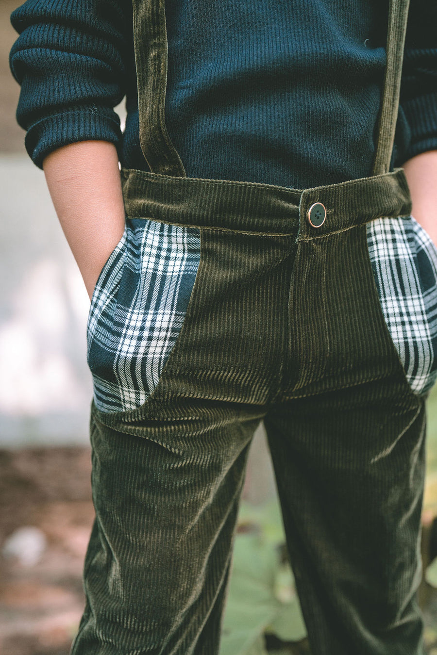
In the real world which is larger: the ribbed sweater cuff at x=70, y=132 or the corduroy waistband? The corduroy waistband
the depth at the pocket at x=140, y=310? 59.7 centimeters
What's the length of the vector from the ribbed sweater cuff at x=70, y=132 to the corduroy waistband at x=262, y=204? 17.3 centimeters
